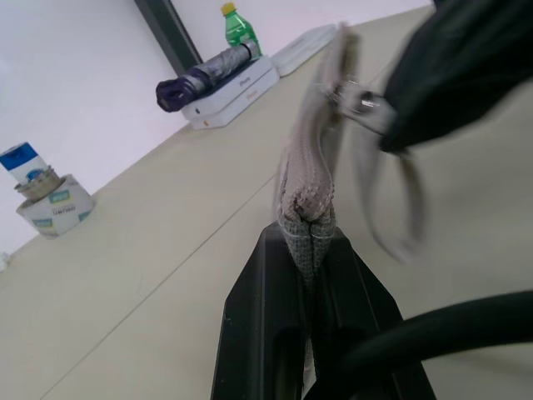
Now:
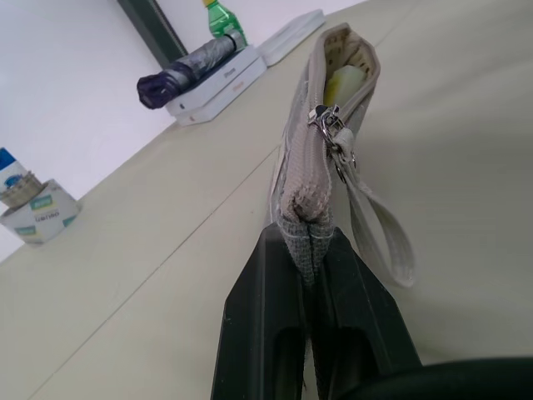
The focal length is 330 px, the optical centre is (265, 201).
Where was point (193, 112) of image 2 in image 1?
[208, 117]
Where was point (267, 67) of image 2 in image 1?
[280, 77]
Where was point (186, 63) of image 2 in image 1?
[204, 70]
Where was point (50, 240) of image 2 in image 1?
[65, 233]
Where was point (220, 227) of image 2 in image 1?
[236, 230]
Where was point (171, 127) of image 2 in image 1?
[184, 129]
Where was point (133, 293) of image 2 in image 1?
[153, 288]
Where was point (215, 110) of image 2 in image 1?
[229, 116]
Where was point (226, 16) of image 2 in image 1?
[243, 25]
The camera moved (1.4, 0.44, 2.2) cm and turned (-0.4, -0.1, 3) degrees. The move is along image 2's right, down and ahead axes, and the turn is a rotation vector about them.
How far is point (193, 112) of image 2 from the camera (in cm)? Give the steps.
Match in image 1: (208, 117)
Lens distortion: small
Without the rotation = (208, 117) rotated by (0.4, 0.1, -3) degrees = (204, 118)
Shift in x = 204 - 193 = 11 px
Pixels from centre = 204 - 265 = -61 px
Depth = (focal length × move right - pixels from centre × move ahead) / shift = (330 × 1.4 - (-61) × 2.2) / 11 = (462 - (-134.2)) / 11 = 596.2 / 11 = 54.2 cm
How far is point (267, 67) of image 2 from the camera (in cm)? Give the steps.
Match in image 1: (280, 77)
Lens distortion: small
Without the rotation = (280, 77) rotated by (0.4, 0.1, -3) degrees = (274, 74)
Shift in x = 274 - 267 = 7 px, too small to triangulate
Estimated depth ≈ 61.9 cm
